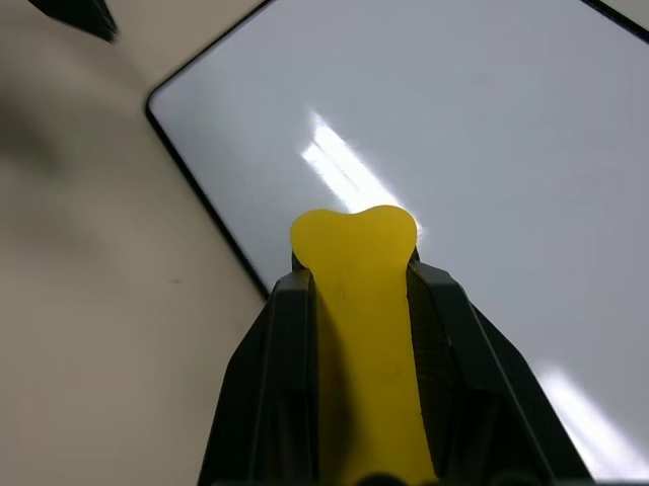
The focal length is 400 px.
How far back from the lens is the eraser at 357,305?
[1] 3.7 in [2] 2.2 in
1
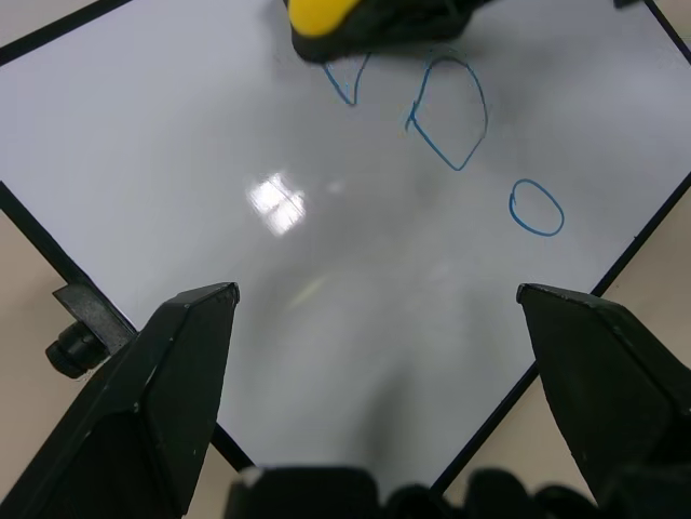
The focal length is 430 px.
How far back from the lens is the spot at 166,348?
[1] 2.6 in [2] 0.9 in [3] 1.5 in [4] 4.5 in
1
